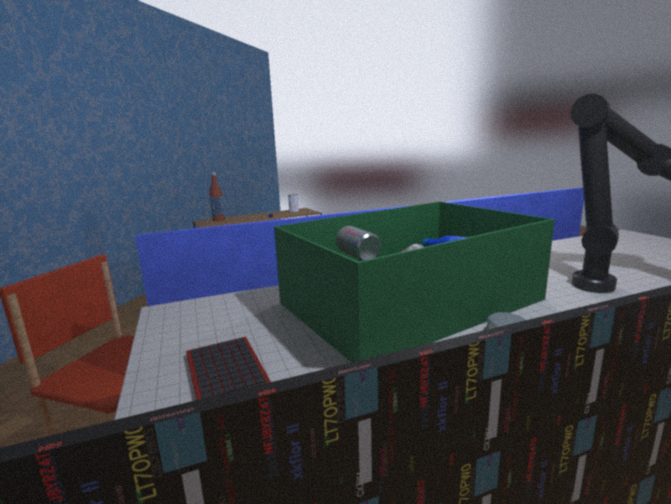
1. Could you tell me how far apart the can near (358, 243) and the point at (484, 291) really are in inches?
12.5 inches
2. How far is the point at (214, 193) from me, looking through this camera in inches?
96.0 inches
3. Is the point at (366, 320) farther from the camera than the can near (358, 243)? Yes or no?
no
